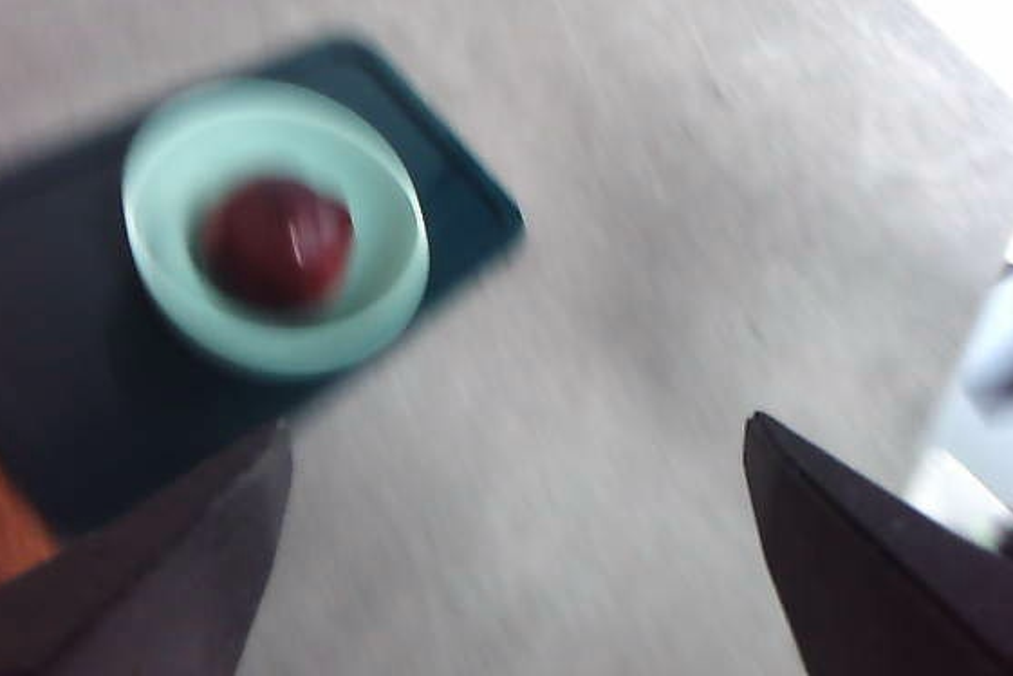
Input: Report the depth value at the bowl. (Unit: cm) Tell me briefly.
Output: Depth: 35.5 cm.
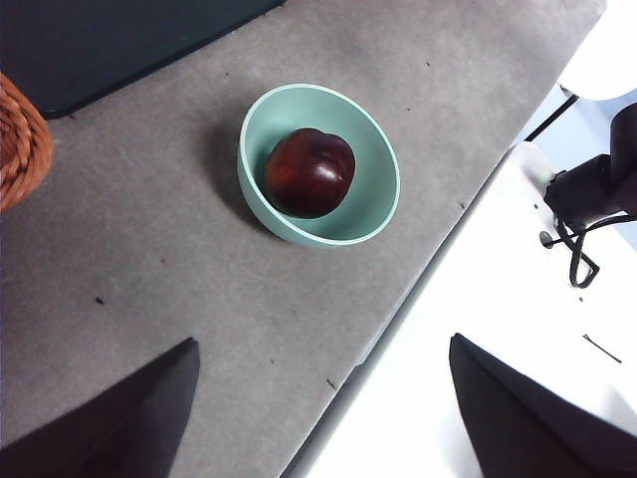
Input: Report the depth value at the plum. (Unit: cm) Tell me briefly.
Output: Depth: 29.7 cm.
